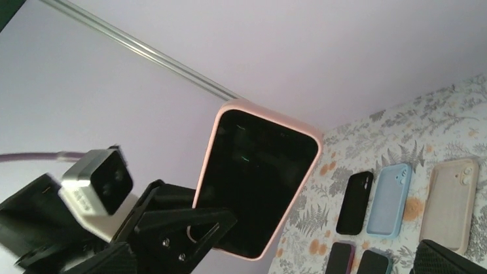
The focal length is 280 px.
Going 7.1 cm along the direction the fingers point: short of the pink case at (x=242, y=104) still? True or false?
True.
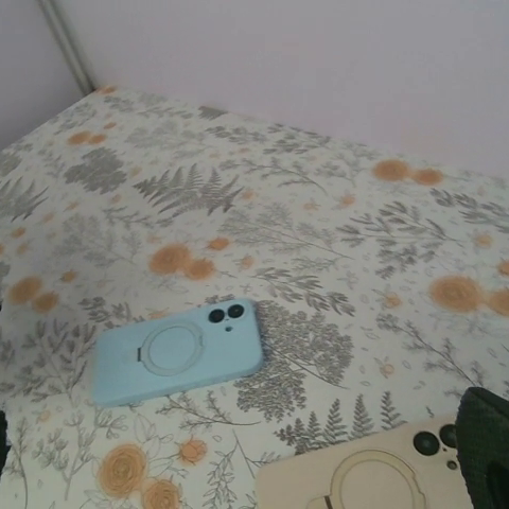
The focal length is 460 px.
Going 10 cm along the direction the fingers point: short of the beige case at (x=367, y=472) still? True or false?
True.
